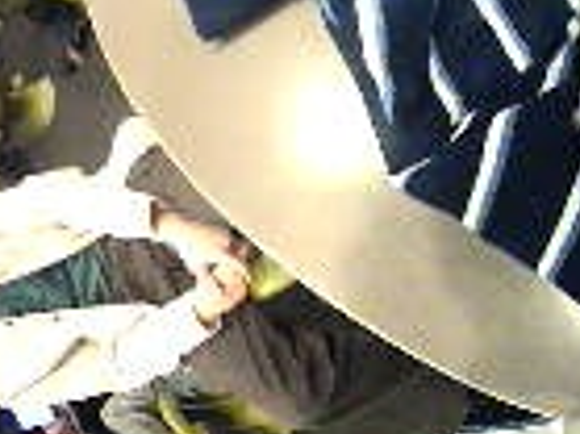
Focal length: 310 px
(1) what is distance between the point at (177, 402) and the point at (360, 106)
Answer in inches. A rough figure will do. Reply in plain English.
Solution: My estimate is 51 in.
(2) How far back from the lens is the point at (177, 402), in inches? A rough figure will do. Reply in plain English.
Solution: Somewhere near 42 in.
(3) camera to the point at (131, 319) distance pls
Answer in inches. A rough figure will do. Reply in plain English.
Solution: Approximately 23 in.
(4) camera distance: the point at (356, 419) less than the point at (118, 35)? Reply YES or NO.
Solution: NO
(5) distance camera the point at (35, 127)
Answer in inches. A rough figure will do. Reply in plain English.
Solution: 77 in or so.
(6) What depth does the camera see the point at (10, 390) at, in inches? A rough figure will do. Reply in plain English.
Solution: Somewhere near 17 in.
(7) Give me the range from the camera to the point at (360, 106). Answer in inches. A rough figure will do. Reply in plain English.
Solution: 5 in or so.
